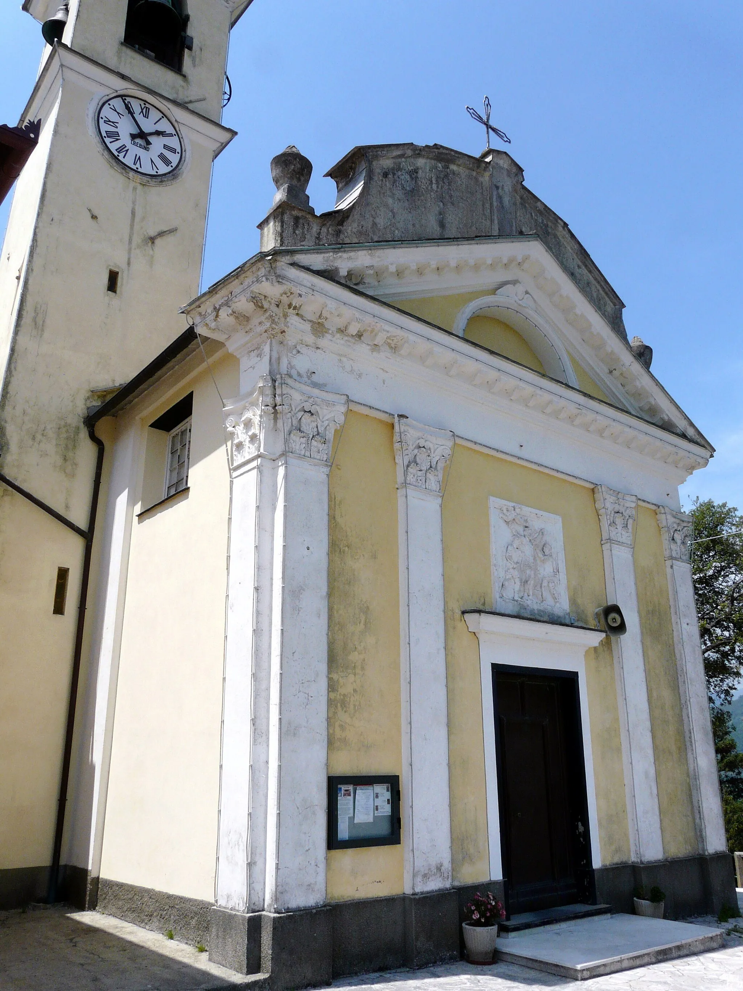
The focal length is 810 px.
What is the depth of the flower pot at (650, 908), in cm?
909.4
